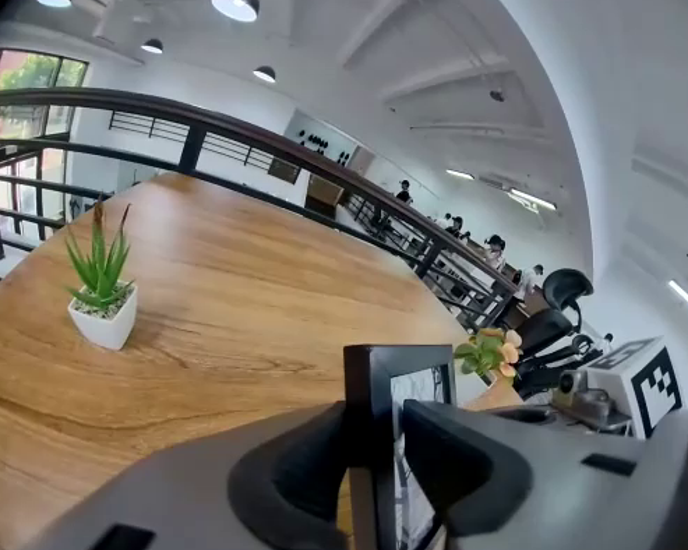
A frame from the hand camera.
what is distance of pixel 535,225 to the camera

143.8 inches

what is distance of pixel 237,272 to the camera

13.0 inches

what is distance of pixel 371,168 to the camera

216.2 inches

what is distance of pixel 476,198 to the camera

187.2 inches

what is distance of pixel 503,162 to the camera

142.1 inches

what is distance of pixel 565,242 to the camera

121.9 inches

